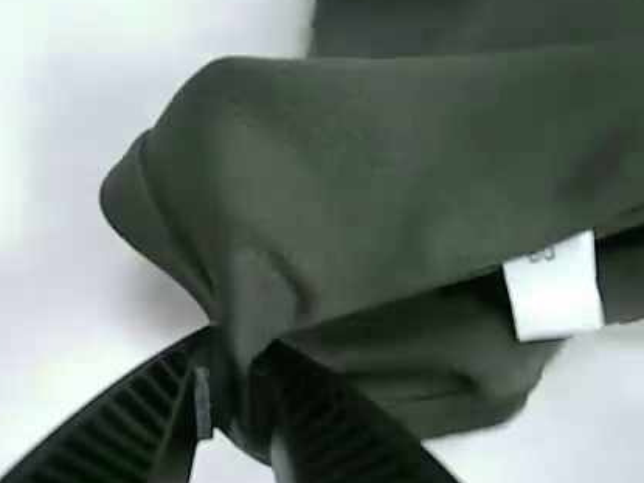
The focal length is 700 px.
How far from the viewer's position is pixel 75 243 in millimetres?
212

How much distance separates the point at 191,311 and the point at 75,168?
0.184 feet

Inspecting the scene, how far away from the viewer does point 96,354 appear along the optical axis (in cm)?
22.2

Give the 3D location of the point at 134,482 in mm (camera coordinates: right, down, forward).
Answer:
(-25, 32, 91)

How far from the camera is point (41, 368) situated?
0.22m

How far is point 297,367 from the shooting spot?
0.12m

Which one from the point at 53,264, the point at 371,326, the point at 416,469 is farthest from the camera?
the point at 53,264

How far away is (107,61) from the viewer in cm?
19.8

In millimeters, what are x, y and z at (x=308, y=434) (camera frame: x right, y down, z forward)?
(-2, 29, 105)

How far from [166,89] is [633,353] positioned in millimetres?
159

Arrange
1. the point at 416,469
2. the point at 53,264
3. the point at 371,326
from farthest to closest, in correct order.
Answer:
1. the point at 53,264
2. the point at 371,326
3. the point at 416,469

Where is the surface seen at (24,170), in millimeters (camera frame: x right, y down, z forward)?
(-90, -22, 207)

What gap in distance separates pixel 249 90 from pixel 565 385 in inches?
5.71

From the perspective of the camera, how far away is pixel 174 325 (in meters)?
0.22

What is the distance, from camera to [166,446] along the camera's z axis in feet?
0.33

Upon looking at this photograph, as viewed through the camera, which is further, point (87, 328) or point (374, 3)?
point (87, 328)

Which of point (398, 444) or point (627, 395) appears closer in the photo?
point (398, 444)

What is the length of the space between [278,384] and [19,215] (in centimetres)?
12.9

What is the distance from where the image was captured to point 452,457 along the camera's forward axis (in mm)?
227

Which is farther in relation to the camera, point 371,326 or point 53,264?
point 53,264

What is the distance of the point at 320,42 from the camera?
19.2 centimetres

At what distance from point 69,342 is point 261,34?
0.373 ft

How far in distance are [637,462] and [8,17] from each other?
0.23 m
